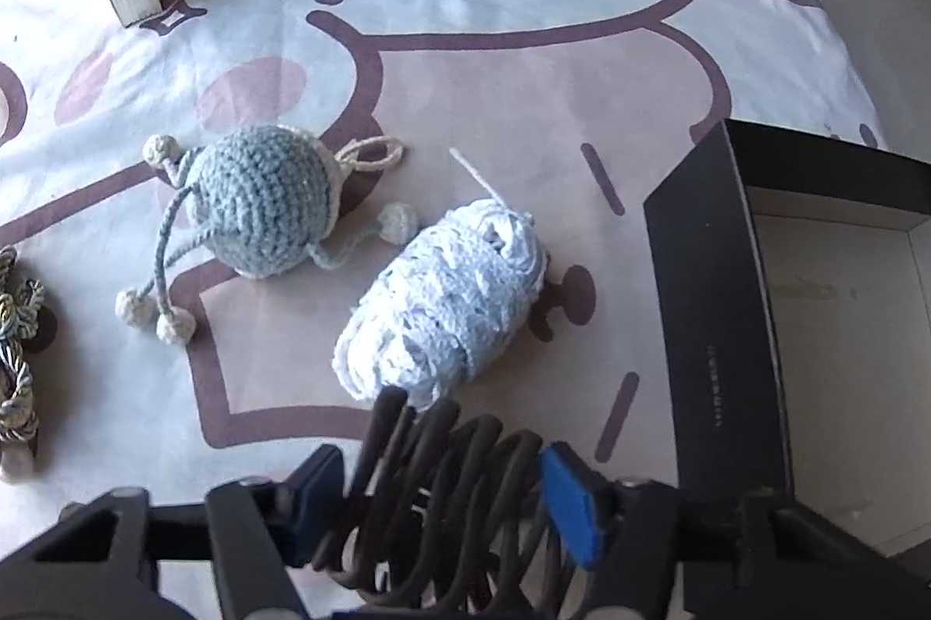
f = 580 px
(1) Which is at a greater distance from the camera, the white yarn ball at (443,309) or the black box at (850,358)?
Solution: black box
